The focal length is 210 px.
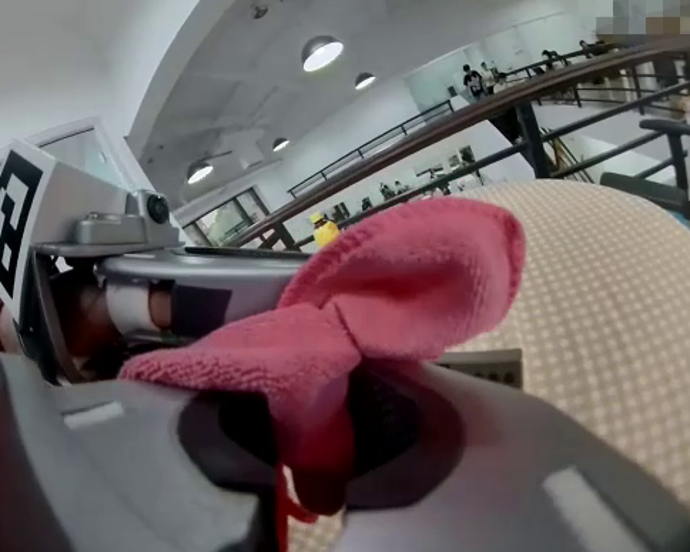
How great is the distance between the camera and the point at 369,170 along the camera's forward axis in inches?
36.81

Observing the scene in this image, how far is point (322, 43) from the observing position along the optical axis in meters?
1.66

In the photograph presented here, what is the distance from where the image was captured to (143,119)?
41.91 inches

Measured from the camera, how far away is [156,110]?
1.09 meters

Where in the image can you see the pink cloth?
(398, 283)

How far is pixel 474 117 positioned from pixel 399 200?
502mm

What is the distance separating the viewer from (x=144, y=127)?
117.3cm

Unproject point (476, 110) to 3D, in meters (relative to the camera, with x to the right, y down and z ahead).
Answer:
(0.563, -0.650, 0.653)

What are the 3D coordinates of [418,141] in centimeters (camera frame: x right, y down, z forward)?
(33.2, -57.1, 80.4)

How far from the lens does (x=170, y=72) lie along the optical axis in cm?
82.7

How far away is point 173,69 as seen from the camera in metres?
0.82

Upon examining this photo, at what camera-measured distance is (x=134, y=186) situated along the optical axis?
1196 mm
